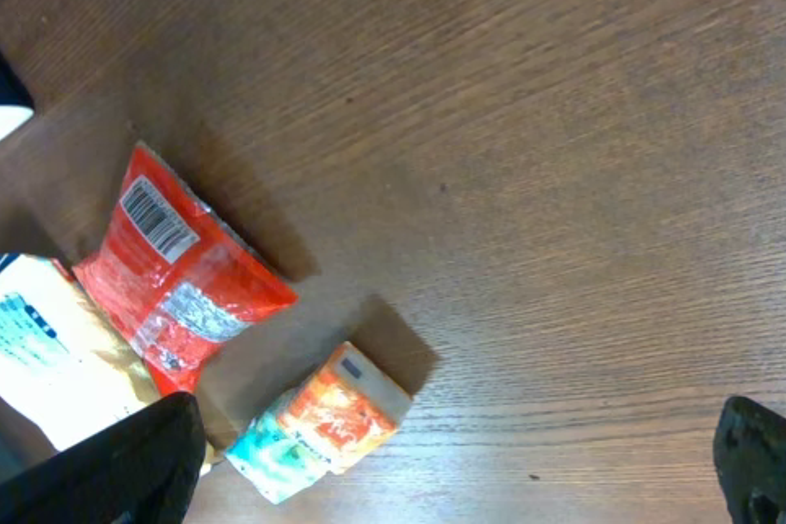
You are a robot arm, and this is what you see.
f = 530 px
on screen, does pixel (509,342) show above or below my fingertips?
Pixel (509,342) appears above the fingertips in the picture.

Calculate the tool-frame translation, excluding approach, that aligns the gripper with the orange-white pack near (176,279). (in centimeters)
It's 15.1 centimeters left and 7.1 centimeters down in the gripper's frame.

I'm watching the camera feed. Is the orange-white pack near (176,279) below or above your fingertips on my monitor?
In the picture, the orange-white pack near (176,279) is above the fingertips.

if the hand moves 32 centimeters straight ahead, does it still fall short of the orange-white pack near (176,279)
no

